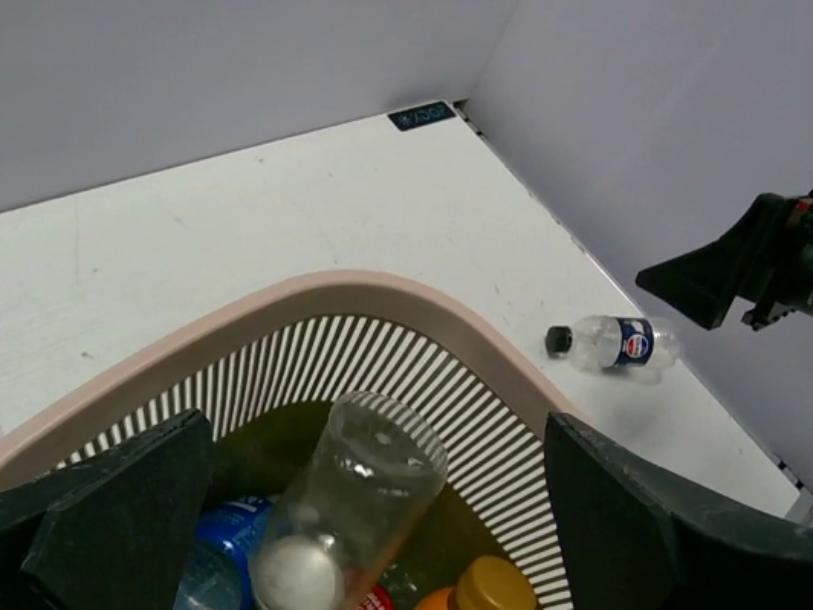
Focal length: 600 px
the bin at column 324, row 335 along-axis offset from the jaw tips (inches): 4.2
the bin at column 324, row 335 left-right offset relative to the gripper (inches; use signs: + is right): -1.2
